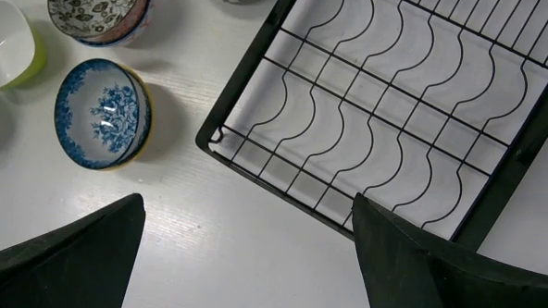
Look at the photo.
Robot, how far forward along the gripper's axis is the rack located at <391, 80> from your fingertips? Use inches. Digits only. 9.3
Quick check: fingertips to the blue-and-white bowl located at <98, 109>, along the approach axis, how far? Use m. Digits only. 0.241
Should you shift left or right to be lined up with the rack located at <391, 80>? right
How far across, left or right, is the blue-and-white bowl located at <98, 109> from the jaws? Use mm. 189 to the left
